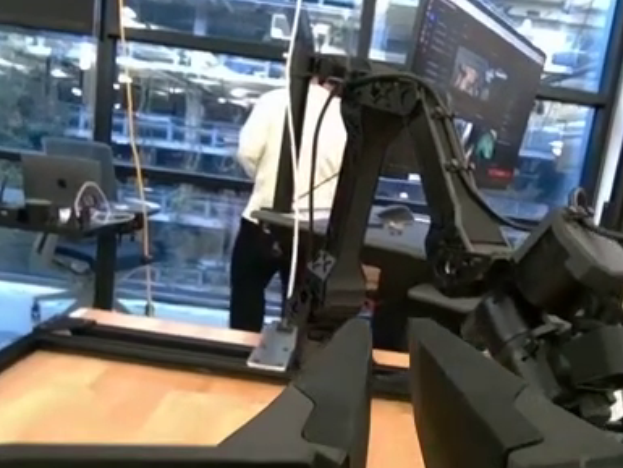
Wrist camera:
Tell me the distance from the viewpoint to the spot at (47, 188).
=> About 7.2 feet.
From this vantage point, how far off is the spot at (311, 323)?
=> About 2.2 feet.
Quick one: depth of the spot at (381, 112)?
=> About 1.9 feet.
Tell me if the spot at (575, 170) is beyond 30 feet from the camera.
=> No.
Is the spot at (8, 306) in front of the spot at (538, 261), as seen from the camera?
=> No.
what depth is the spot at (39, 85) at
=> About 11.1 feet.
